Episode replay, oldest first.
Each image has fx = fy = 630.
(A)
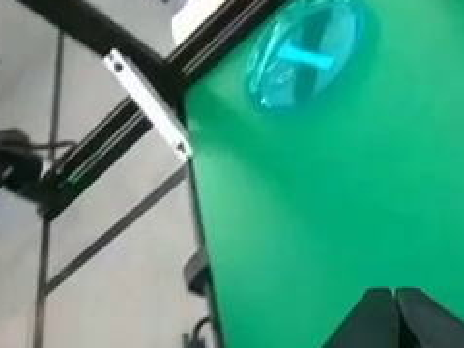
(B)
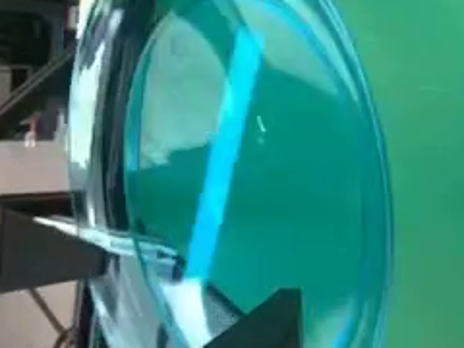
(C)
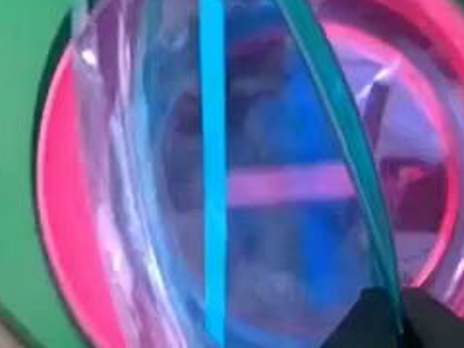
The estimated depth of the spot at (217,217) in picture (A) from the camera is 637 mm.
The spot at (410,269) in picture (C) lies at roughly 216 mm from the camera.
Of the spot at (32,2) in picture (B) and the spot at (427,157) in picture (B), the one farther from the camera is the spot at (32,2) in picture (B).
